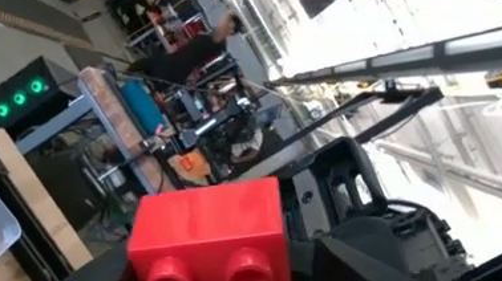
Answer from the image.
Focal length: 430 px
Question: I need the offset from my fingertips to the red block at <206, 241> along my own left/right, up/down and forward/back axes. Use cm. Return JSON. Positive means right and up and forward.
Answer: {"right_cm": -0.9, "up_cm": 1.3, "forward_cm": -1.5}

